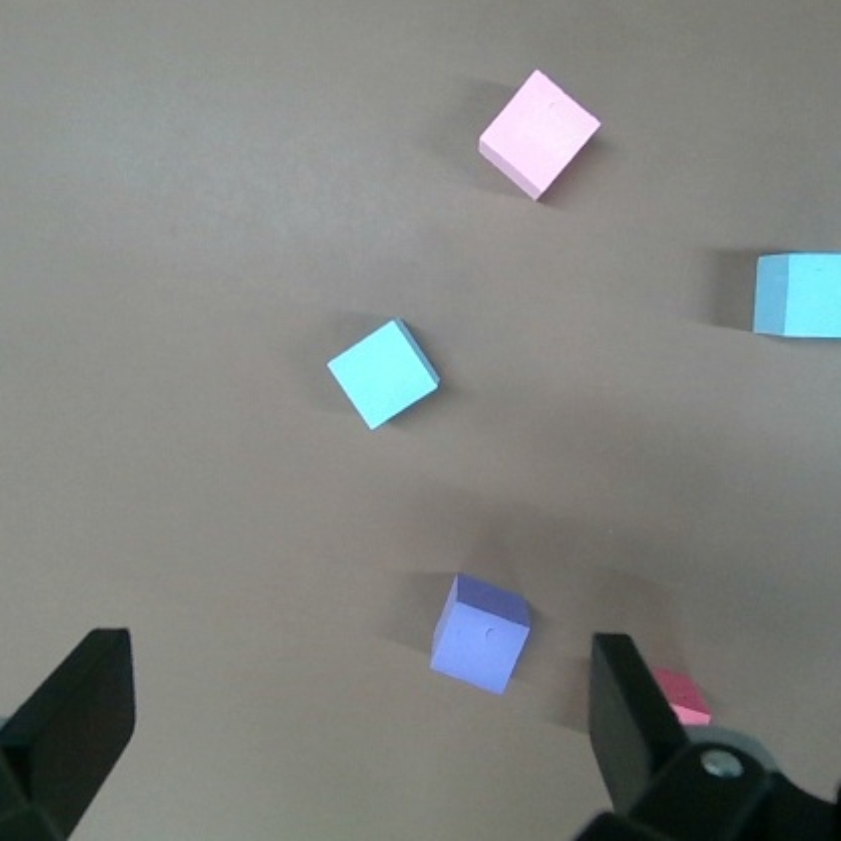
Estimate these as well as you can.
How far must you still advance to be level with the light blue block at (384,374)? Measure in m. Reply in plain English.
For the fingertips to be even with the light blue block at (384,374), the arm must advance 0.419 m.

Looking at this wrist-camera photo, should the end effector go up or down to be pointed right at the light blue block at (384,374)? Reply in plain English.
To be aimed dead at the light blue block at (384,374), I should move in my camera view up.

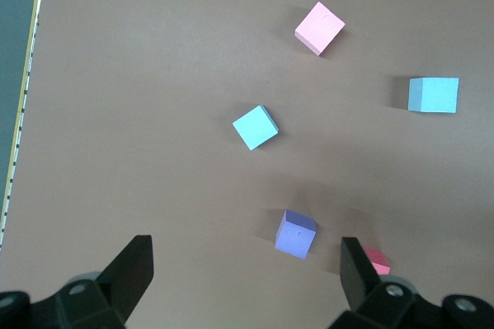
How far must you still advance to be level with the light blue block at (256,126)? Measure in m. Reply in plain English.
For the fingertips to be even with the light blue block at (256,126), the arm must advance 0.418 m.

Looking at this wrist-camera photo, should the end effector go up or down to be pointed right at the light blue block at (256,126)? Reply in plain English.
To be aimed dead at the light blue block at (256,126), I should move in my camera view up.

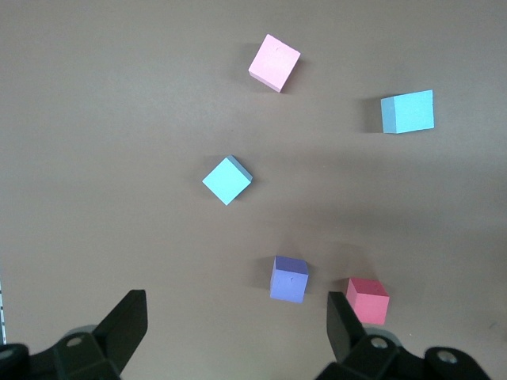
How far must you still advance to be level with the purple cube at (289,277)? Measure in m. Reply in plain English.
For the fingertips to be even with the purple cube at (289,277), the arm must advance 0.387 m.

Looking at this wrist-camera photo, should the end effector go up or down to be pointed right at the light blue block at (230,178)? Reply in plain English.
To be aimed dead at the light blue block at (230,178), I should move in my camera view up.

